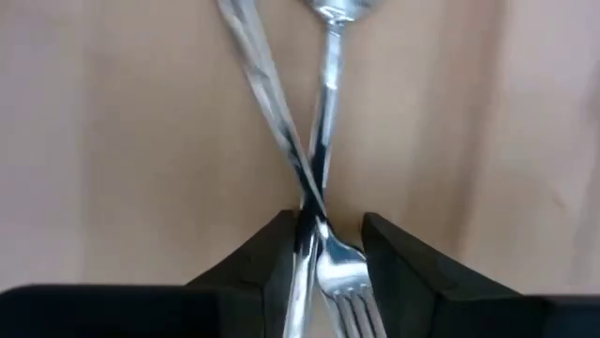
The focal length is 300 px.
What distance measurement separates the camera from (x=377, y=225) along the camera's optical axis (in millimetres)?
94

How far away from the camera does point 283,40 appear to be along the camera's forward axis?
9.4cm

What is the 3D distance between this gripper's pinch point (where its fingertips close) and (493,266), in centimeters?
6.2

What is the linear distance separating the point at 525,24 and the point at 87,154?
0.481 feet

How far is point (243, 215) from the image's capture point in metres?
0.102

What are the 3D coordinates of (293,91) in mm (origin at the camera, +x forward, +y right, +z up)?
(96, -3, 25)

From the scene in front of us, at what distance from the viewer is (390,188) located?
0.338 feet

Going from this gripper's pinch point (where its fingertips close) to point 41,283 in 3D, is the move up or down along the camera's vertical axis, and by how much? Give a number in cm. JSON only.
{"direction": "down", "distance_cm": 2.0}

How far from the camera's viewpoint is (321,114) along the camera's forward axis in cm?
9.8

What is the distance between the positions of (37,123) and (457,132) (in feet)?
0.445

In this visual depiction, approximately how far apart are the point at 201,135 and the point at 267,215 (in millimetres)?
34

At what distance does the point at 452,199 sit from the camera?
0.105 m

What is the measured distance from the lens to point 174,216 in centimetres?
10.1

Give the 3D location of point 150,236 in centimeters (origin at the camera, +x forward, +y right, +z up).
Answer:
(10.1, -5.1, -2.2)

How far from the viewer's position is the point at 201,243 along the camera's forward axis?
10.3 cm

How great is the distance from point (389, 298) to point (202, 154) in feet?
0.232

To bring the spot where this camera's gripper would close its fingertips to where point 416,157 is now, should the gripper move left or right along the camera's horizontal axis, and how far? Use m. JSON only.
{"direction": "right", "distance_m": 0.028}

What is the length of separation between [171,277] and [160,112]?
56 millimetres

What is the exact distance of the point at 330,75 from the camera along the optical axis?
96mm

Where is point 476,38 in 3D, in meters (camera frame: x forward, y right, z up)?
(0.096, 0.056, 0.042)

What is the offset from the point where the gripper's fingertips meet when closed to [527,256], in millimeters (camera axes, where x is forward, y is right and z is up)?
(0, 72, -13)

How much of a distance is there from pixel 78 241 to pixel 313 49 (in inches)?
3.95
